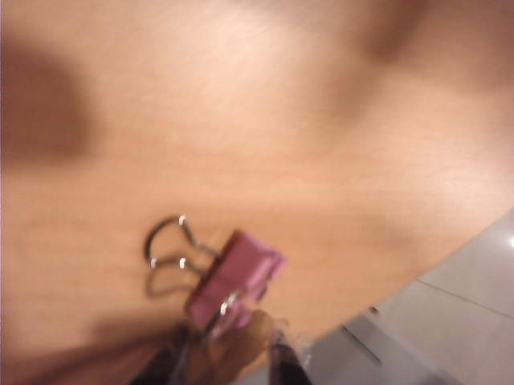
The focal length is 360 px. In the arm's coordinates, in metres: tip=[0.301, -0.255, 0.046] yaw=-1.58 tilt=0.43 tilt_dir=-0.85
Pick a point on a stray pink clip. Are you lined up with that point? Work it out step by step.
Stray pink clip: pixel (235, 277)
Spot straight below the gripper: (219, 317)
Gap right in the picture ≈ 0.004 m
Gap up in the picture ≈ 0.013 m
Picture right, in the arm's axes = (cos(yaw), sin(yaw)) = (cos(-1.58), sin(-1.58)) = (-0.009, -1.000)
Picture up, in the arm's axes = (-sin(yaw), cos(yaw)) = (1.000, -0.009)
Move = gap right × picture right + gap up × picture up = 0.004 × (-0.009, -1.000) + 0.013 × (1.000, -0.009) = (0.013, -0.004) m
Goal = tip + move = (0.301, -0.255) + (0.013, -0.004) = (0.314, -0.259) m
Distance to move = √(0.013² + (-0.004)²) = 0.014 m
Lined up (within 0.02 m)? 0.014 < 0.02, so yes
